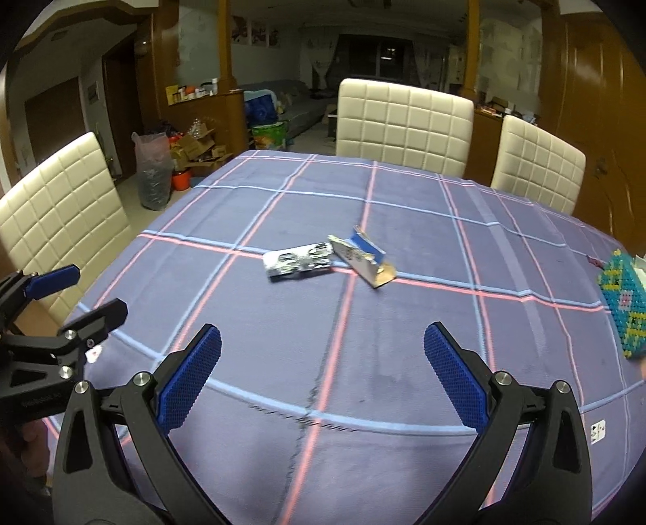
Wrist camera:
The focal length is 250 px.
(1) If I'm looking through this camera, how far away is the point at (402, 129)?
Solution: Approx. 61.4 cm
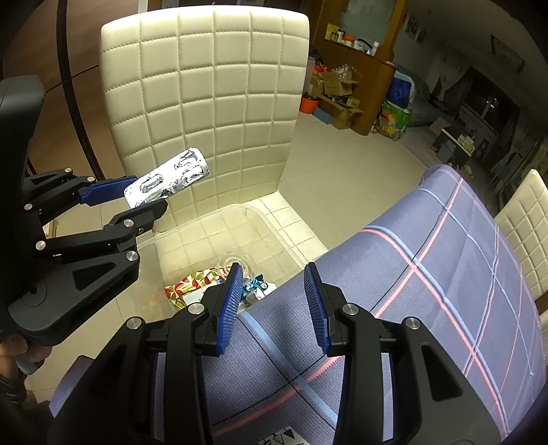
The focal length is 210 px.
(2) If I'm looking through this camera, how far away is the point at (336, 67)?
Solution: Approx. 176.9 cm
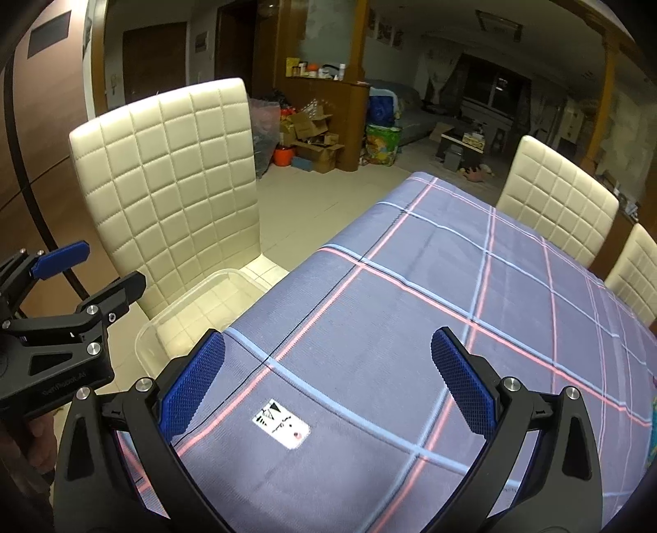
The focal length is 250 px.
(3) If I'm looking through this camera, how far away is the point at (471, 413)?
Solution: Approx. 6.8 cm
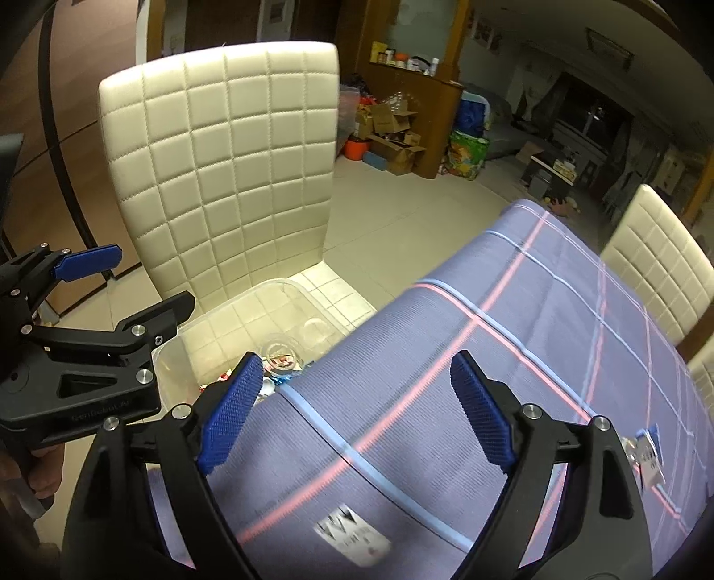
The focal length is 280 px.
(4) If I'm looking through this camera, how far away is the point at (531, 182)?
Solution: Approx. 255.3 cm
